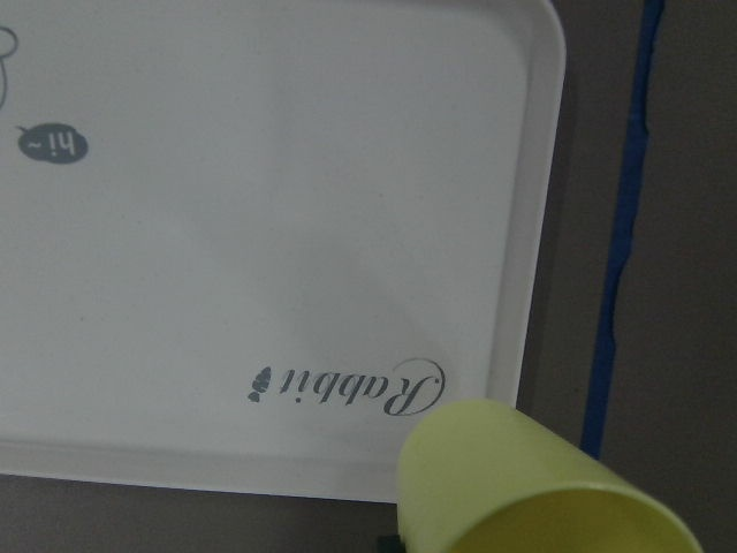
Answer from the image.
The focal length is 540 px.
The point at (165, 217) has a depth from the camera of 9.1 inches.
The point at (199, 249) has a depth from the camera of 9.2 inches.
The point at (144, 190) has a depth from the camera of 9.0 inches.
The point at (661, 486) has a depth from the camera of 10.1 inches.
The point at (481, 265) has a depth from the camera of 9.3 inches.
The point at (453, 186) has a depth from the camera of 9.1 inches.
